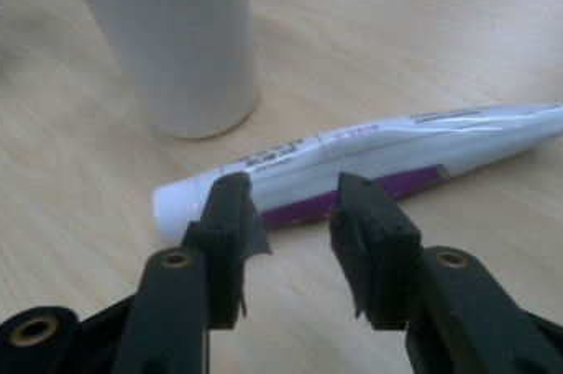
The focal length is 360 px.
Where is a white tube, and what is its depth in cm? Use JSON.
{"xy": [407, 151], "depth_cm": 15.2}
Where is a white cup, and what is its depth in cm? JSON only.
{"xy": [176, 23], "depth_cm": 14.0}
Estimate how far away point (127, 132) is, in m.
0.212
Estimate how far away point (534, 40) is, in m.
0.223
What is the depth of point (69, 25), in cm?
29.5
